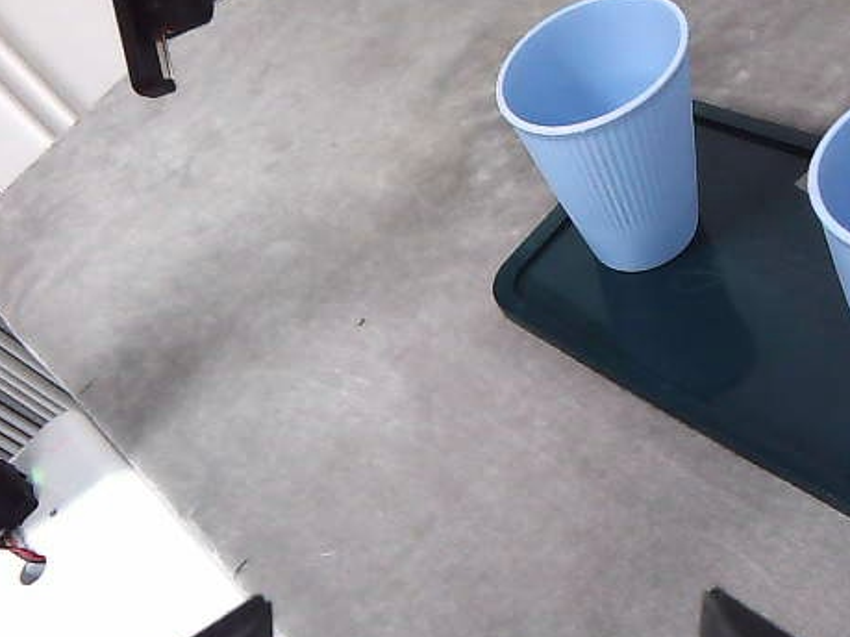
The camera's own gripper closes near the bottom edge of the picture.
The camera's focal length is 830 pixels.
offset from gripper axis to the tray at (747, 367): right 11.8 cm; down 4.2 cm
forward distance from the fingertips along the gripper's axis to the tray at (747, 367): 25.5 cm
